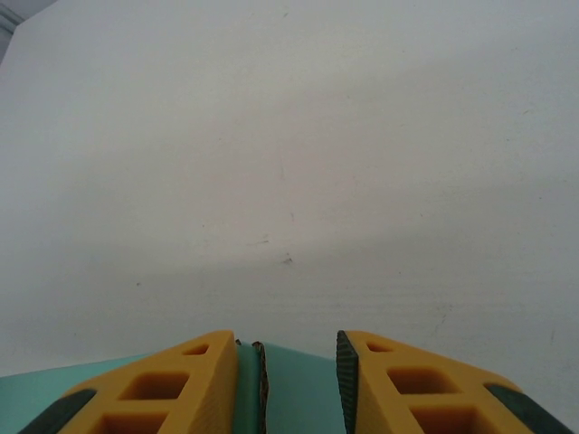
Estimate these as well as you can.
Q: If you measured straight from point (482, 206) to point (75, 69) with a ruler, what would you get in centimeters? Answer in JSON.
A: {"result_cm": 46.2}
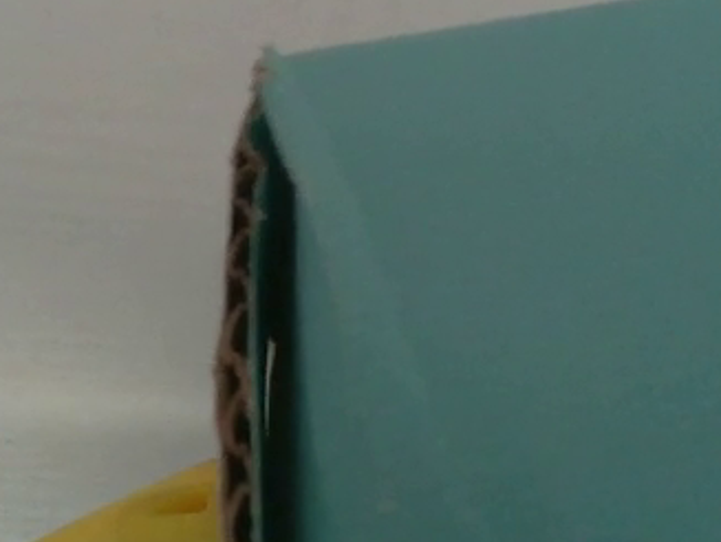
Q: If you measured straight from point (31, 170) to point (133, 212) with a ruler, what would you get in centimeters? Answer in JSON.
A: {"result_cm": 2.3}
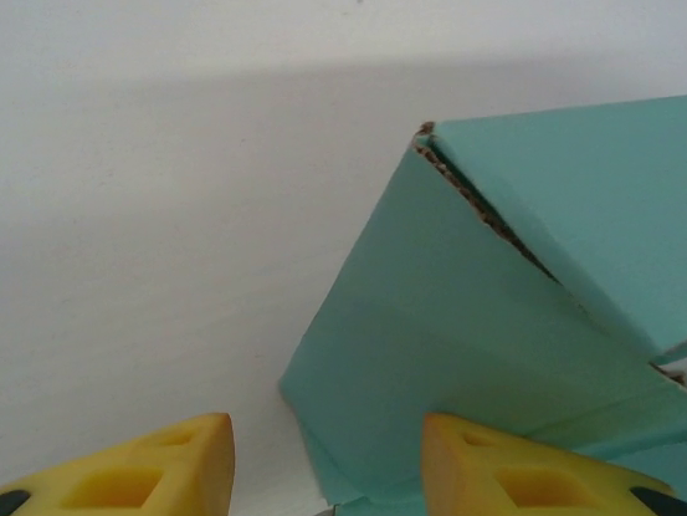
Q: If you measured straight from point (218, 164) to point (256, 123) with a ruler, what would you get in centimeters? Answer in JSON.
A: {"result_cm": 2.1}
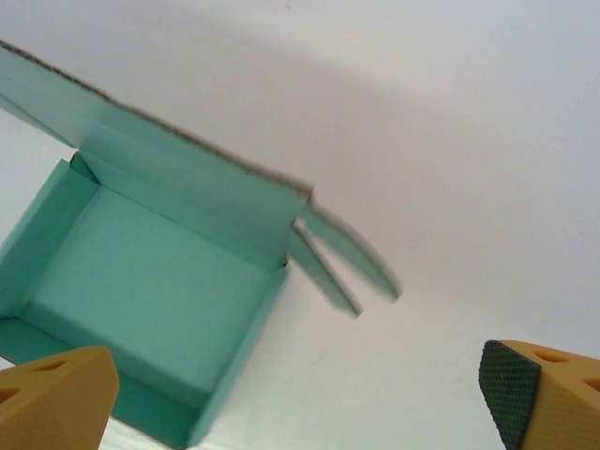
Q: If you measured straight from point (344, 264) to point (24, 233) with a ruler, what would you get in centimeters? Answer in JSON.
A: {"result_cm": 19.2}
